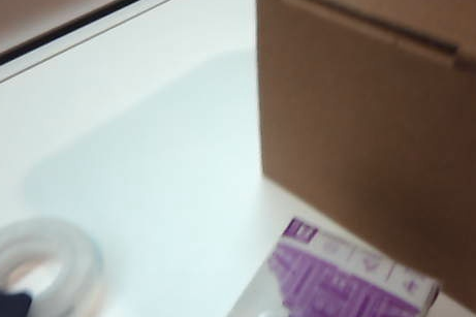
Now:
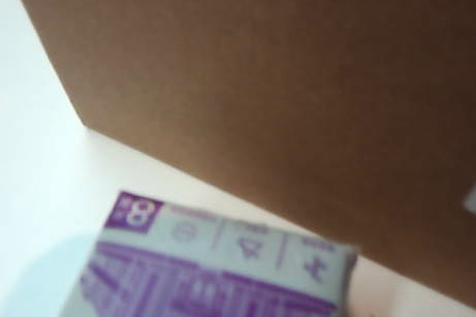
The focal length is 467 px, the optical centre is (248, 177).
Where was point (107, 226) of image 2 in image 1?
[284, 234]
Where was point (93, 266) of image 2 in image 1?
[275, 254]
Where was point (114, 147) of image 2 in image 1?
[272, 194]
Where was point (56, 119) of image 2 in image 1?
[236, 170]
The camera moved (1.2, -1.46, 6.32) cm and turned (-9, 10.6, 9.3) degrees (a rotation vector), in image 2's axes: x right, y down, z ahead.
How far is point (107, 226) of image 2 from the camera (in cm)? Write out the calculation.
In image 1: (284, 234)
Lens distortion: small
Without the rotation = (284, 234) rotated by (9, -10.6, -9.3) degrees = (200, 161)
Disparity in x = 200 − 107 = 93 px
Pixels from centre = 200 − 248 = -48 px
Depth = (focal length × move right − pixels from centre × move ahead) ÷ disparity = (467 × 1.2 − (-48) × 6.32) ÷ 93 = (560.4 − (-303.36)) ÷ 93 = 863.76 ÷ 93 = 9.3 cm
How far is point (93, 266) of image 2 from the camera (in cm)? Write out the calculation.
In image 1: (275, 254)
Lens distortion: small
Without the rotation = (275, 254) rotated by (9, -10.6, -9.3) degrees = (195, 182)
Disparity in x = 195 − 93 = 102 px
Pixels from centre = 195 − 248 = -53 px
Depth = (focal length × move right − pixels from centre × move ahead) ÷ disparity = (467 × 1.2 − (-53) × 6.32) ÷ 102 = (560.4 − (-334.96)) ÷ 102 = 895.36 ÷ 102 = 8.8 cm
